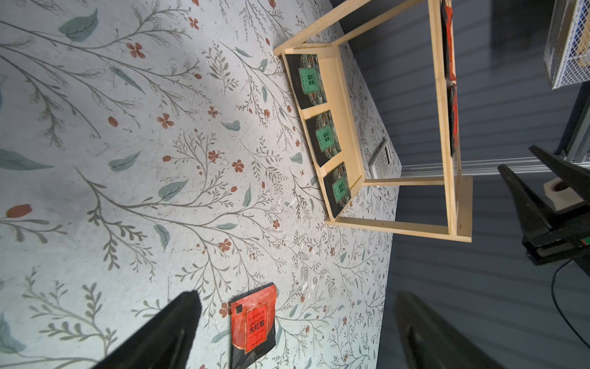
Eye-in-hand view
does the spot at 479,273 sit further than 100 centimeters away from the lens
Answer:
No.
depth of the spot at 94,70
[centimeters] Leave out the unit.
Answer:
17.5
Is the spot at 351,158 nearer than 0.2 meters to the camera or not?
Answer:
No.
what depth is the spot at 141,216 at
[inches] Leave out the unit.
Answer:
7.7
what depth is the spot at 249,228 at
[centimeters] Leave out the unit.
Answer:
28.7
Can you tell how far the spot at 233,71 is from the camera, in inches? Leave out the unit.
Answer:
10.8
